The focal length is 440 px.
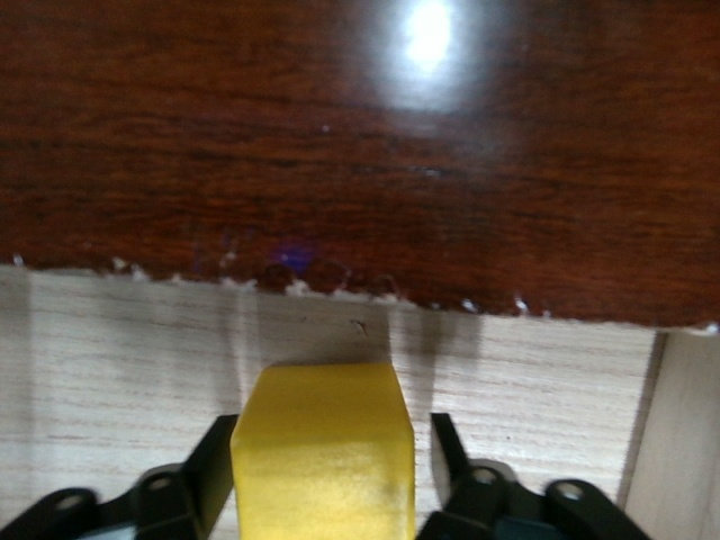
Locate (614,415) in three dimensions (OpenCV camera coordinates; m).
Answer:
(0.100, 0.057, 0.171)

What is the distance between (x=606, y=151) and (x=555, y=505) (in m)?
0.079

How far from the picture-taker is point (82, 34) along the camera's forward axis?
0.209ft

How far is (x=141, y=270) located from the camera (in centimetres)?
6.7

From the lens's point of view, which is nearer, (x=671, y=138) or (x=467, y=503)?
(x=671, y=138)

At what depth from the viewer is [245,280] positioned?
0.068 metres

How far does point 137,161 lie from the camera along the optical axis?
6.6 centimetres

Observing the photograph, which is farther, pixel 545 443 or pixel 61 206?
pixel 545 443

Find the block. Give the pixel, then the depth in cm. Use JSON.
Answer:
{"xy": [324, 444], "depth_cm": 11.2}

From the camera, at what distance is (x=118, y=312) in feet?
0.511

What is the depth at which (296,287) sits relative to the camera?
69 mm

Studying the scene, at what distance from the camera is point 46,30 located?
0.208 ft

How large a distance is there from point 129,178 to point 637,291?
0.083m

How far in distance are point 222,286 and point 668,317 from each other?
74 millimetres

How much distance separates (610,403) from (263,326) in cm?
13.8

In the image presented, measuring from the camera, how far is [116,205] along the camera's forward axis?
2.60 inches

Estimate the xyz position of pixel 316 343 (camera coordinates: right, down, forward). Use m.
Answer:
(-0.017, 0.027, 0.162)

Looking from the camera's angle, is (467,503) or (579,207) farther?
(467,503)
